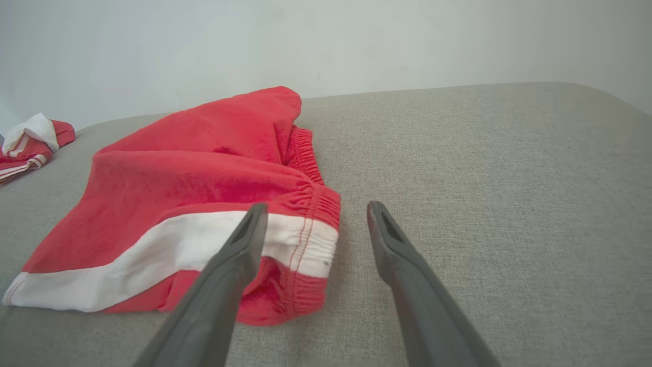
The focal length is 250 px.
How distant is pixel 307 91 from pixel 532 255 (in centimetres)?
57.3

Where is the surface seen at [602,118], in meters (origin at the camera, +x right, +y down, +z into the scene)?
(0.308, -0.095, 0.262)

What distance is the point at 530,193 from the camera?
0.190 meters

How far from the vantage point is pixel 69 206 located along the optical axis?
27.2 cm

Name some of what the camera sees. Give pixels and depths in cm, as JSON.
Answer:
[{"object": "gathered elastic waistband", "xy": [316, 195], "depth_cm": 14.0}]

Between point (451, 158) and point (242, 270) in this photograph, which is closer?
point (242, 270)

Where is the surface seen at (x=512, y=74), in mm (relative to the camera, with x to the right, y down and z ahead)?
(385, -270, 506)

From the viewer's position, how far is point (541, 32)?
0.454m

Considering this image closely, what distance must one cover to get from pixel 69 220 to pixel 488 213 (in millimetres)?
348

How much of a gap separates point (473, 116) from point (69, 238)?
422 mm

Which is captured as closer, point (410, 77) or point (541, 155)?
point (541, 155)

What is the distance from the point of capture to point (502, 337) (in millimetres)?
130

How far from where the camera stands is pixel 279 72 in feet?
1.939

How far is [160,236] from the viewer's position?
0.154 metres

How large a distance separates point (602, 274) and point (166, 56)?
33.38 inches

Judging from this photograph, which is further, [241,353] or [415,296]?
[241,353]

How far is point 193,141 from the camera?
201mm

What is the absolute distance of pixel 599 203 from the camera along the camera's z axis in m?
0.175
